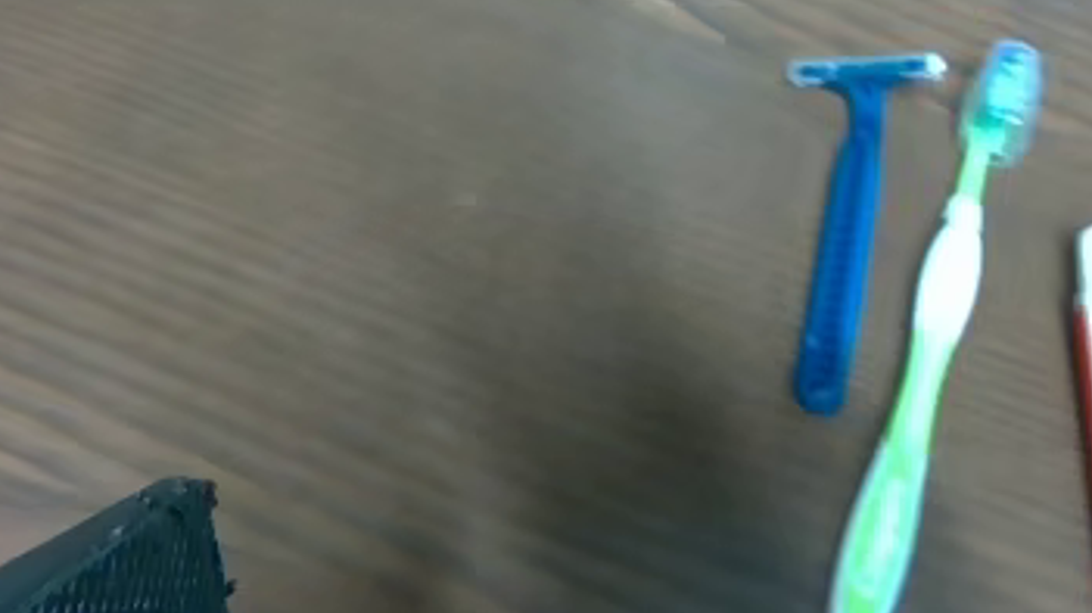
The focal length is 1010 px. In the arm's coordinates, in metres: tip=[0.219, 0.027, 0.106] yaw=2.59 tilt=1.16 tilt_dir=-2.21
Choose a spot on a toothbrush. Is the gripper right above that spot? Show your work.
Toothbrush: pixel (997, 126)
Going straight down, the gripper lands: below the image
Offset right in the image ≈ 0.116 m
Offset up in the image ≈ 0.166 m
Image right, in the arm's axes = (cos(yaw), sin(yaw)) = (cos(2.59), sin(2.59)) = (-0.852, 0.524)
Image up, in the arm's axes = (-sin(yaw), cos(yaw)) = (-0.524, -0.852)
Move = offset right * image right + offset up * image up = 0.116 * (-0.852, 0.524) + 0.166 * (-0.524, -0.852) = (-0.186, -0.081) m
New position = tip + move = (0.219, 0.027) + (-0.186, -0.081) = (0.033, -0.054) m
Distance to move = sqrt((-0.186)^2 + (-0.081)^2) = 0.203 m
Lined up (within 0.02 m)? 0.203 >= 0.02, so no
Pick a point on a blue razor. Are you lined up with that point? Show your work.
Blue razor: pixel (866, 76)
Going straight down, the gripper lands: below the image
Offset right in the image ≈ 0.080 m
Offset up in the image ≈ 0.182 m
Image right, in the arm's axes = (cos(yaw), sin(yaw)) = (cos(2.59), sin(2.59)) = (-0.852, 0.524)
Image up, in the arm's axes = (-sin(yaw), cos(yaw)) = (-0.524, -0.852)
Move = offset right * image right + offset up * image up = 0.080 * (-0.852, 0.524) + 0.182 * (-0.524, -0.852) = (-0.164, -0.113) m
New position = tip + move = (0.219, 0.027) + (-0.164, -0.113) = (0.055, -0.086) m
Distance to move = sqrt((-0.164)^2 + (-0.113)^2) = 0.199 m
Lined up (within 0.02 m)? 0.199 >= 0.02, so no
